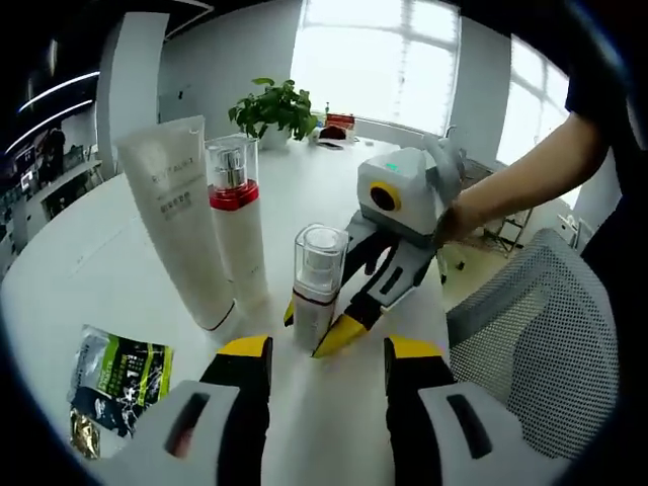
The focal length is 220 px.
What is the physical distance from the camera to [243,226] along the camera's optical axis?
156 millimetres

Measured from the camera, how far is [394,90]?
1.768 metres

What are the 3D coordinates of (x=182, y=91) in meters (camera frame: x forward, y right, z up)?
(1.965, -2.124, 2.190)

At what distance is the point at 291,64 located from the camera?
5.736 feet

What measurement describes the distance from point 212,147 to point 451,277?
1771mm

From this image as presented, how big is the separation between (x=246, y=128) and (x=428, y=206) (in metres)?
0.849

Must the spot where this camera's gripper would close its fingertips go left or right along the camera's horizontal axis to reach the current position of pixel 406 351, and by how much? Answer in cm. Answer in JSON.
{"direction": "right", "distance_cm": 3.9}

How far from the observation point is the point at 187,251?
0.368 ft

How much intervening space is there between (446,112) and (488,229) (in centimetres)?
147.1

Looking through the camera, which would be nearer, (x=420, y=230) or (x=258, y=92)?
(x=420, y=230)

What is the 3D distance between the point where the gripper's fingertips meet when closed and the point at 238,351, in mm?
56

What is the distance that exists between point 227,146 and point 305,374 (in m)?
0.195

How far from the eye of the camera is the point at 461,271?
156.0cm

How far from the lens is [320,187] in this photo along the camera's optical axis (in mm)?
523

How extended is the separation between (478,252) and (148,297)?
2.456 metres

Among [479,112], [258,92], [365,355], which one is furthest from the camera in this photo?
[258,92]

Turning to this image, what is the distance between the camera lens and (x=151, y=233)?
8.8 cm

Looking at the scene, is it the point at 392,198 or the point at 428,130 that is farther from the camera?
the point at 428,130

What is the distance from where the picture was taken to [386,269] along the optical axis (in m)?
0.174

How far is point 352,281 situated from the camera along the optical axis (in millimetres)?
266

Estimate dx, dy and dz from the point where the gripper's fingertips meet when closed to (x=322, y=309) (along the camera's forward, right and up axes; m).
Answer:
(0.011, -0.002, 0.006)

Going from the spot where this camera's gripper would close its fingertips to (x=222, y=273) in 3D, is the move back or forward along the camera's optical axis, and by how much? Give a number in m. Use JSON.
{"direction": "forward", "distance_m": 0.030}

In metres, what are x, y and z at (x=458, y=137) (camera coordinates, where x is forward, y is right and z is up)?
(1.777, 1.383, 1.121)

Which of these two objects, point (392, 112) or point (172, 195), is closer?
point (172, 195)

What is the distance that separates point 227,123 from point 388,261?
9.475ft

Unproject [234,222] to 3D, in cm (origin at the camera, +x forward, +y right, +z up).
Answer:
(14.9, -7.0, 1.5)

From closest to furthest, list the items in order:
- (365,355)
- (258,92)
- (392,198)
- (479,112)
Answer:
(392,198) → (365,355) → (479,112) → (258,92)
